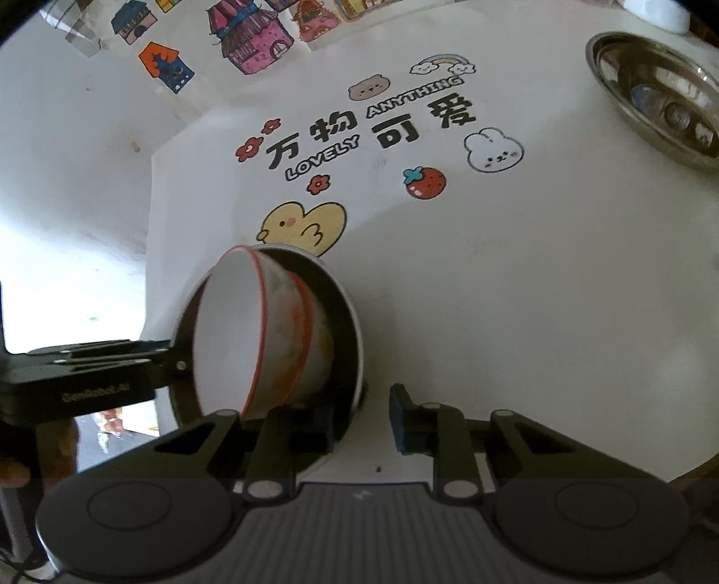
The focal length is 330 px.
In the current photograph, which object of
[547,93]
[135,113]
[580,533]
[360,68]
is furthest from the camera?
[135,113]

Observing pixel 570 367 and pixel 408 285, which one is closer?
pixel 570 367

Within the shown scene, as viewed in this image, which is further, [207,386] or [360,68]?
[360,68]

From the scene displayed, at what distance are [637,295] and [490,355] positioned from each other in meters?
0.098

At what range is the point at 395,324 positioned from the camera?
0.625ft

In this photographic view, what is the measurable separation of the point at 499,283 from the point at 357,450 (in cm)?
12.4

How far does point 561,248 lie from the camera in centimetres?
16.6

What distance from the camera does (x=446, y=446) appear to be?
7.5 cm

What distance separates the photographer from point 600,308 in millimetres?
150

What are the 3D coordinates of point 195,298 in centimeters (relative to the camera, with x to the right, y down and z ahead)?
(-9.2, -0.7, 16.6)

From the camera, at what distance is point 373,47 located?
0.269 meters

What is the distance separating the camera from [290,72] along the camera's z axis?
0.989 feet

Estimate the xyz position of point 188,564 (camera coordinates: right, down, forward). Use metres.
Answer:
(-0.025, 0.037, 0.033)

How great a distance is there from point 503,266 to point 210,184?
276 mm

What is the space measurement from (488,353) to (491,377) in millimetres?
13

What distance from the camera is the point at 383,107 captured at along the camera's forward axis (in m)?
0.238

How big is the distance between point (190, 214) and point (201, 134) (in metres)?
0.126

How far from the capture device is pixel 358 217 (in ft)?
0.714

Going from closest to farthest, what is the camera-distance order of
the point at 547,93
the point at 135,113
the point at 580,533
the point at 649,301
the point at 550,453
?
1. the point at 580,533
2. the point at 550,453
3. the point at 649,301
4. the point at 547,93
5. the point at 135,113

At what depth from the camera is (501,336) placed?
0.168 m

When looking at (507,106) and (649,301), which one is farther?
(507,106)

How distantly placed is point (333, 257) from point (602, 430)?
19.4 cm

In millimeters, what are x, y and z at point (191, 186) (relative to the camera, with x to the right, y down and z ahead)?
(-181, -133, 300)
